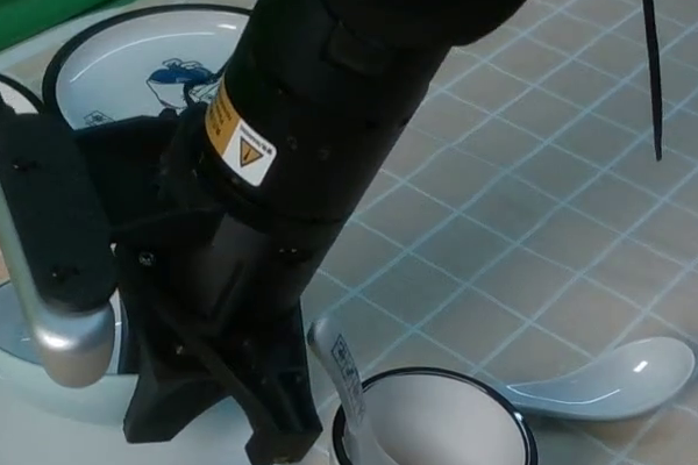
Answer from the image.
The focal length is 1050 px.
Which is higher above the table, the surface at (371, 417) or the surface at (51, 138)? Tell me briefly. The surface at (51, 138) is higher.
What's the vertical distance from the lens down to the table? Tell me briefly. It's 38.9 cm up.
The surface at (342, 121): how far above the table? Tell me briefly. Its height is 21.4 cm.
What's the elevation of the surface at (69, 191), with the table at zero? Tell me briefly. It's 18.2 cm up.
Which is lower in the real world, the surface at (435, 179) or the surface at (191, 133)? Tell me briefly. The surface at (435, 179) is lower.
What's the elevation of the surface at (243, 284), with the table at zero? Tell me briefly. Its height is 15.4 cm.
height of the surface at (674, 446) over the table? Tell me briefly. Its height is 0.0 cm.
